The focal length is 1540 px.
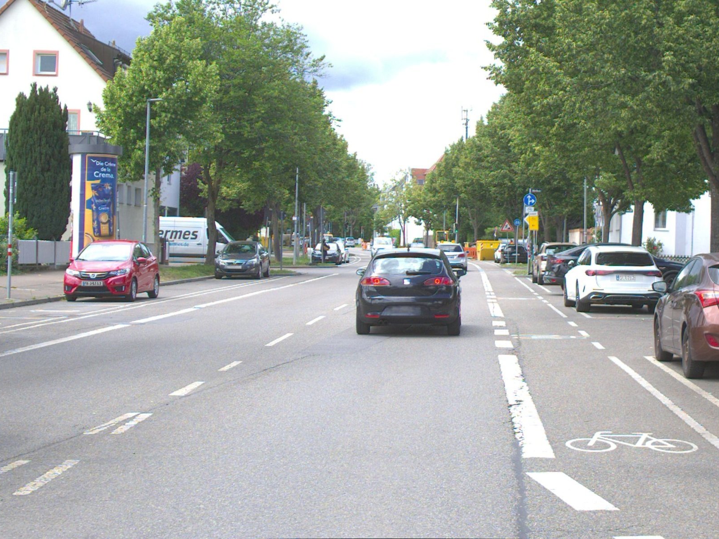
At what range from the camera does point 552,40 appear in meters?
34.4

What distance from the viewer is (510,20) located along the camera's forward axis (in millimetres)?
34488

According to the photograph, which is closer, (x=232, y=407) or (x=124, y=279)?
(x=232, y=407)

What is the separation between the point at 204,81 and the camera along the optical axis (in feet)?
180

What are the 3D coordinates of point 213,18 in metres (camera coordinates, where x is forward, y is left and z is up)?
(64.58, 6.13, 10.46)

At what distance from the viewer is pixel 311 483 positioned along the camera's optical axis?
392 inches

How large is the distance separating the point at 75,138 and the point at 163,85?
3.97m

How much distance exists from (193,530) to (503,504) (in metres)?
2.03

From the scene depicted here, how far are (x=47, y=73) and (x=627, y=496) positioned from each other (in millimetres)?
56588

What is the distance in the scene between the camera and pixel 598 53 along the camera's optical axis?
32.2m

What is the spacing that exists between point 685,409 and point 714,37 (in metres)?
21.0

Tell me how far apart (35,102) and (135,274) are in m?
20.0

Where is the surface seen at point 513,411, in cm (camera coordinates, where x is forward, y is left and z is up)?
(1448, -145, -133)

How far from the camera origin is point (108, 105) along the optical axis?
63.2 metres

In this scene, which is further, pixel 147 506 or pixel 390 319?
pixel 390 319

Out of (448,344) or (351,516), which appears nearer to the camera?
(351,516)

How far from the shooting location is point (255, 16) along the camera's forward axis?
2613 inches

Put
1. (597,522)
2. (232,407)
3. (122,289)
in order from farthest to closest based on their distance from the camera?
1. (122,289)
2. (232,407)
3. (597,522)

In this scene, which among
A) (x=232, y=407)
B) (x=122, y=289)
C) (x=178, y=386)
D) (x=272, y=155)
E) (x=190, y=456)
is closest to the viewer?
(x=190, y=456)

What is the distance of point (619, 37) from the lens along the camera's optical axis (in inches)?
1238

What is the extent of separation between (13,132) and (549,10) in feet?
100

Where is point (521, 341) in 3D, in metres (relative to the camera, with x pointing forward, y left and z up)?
(24.66, -2.60, -1.15)

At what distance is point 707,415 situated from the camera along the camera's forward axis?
1426 centimetres
